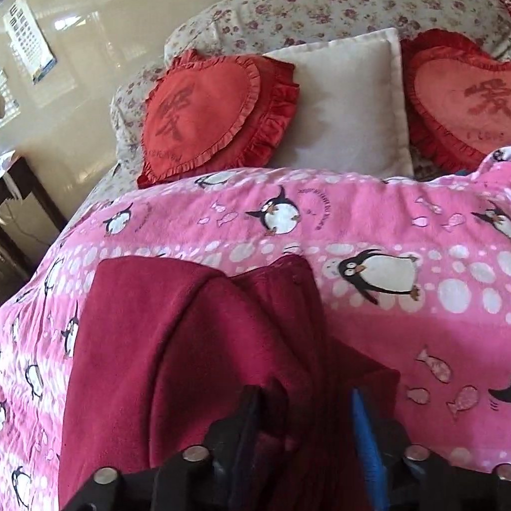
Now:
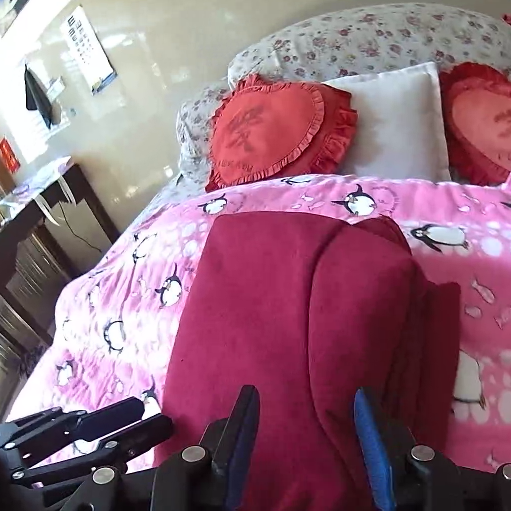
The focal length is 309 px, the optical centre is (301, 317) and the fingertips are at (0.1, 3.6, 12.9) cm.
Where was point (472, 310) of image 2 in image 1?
[417, 393]
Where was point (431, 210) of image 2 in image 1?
[374, 225]
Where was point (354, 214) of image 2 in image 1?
[271, 231]
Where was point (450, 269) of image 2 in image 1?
[390, 335]
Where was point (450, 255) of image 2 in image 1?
[391, 310]
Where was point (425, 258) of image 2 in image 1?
[353, 315]
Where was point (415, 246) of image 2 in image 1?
[341, 294]
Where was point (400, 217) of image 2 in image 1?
[329, 237]
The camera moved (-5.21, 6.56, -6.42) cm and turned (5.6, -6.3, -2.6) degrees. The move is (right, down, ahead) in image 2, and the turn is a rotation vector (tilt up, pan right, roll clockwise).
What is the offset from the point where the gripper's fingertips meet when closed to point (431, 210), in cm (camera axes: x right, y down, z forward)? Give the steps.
In image 1: (374, 225)
Lens distortion: too large to triangulate
Estimated depth ≈ 28.9 cm
Right of the camera ≈ 13.6 cm
Down from the camera ≈ -11.1 cm
From the fingertips = (right, down, depth) - fingertips = (13.6, -11.1, 28.9) - (0.1, 3.6, 12.9) = (13.5, -14.7, 16.0) cm
Between the fingers? no
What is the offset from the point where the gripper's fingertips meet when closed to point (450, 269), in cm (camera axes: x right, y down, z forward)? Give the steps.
In image 1: (390, 335)
Lens distortion: noticeable, but triangulation still works here
Corrected for the turn = (390, 335) rotated by (-5.6, 6.3, 2.6) degrees = (428, 372)
Parallax in y = 372 - 269 = 103 px
Pixels from centre = 372 - 317 = 55 px
Depth = (focal length * move down - pixels from centre * move ahead) / parallax = (309 * 6.56 - 55 * (-6.42)) / 103 = (2027.04 - (-353.1)) / 103 = 2380.14 / 103 = 23.1 cm
Right of the camera ≈ 12.2 cm
Down from the camera ≈ -3.9 cm
From the fingertips = (right, down, depth) - fingertips = (12.2, -3.9, 23.1) - (0.1, 3.6, 12.9) = (12.1, -7.5, 10.2) cm
Between the fingers? no
